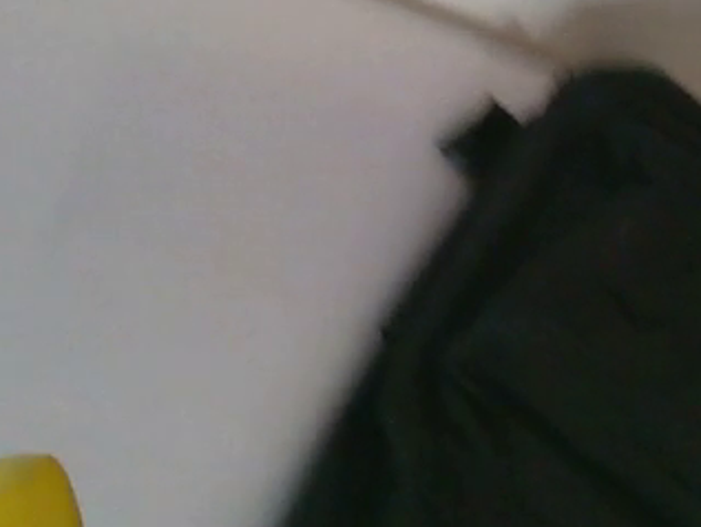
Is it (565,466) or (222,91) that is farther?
(222,91)

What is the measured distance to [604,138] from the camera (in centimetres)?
40.4

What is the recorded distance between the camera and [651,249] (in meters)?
0.377

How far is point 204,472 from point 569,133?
0.724 ft

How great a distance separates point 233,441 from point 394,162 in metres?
0.169

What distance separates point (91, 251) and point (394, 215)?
0.459 ft

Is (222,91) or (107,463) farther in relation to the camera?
(222,91)

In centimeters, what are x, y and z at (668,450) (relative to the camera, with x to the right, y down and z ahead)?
(12.6, 7.5, 33.8)

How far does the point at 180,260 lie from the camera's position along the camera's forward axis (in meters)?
0.361

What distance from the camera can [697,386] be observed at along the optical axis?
35.5 centimetres

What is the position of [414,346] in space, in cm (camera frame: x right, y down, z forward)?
(2.6, 3.2, 34.8)

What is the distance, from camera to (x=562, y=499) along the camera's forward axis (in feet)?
1.073

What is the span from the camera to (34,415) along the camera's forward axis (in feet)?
1.016

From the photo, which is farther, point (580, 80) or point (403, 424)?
point (580, 80)

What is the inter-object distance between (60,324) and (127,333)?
22 mm

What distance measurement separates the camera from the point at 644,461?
33.6 cm

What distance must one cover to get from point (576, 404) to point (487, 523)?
57mm

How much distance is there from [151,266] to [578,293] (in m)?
0.171

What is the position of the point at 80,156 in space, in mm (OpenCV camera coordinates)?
(-106, -44, 365)

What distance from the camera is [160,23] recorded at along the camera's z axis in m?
0.418

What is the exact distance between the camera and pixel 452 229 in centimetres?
39.8
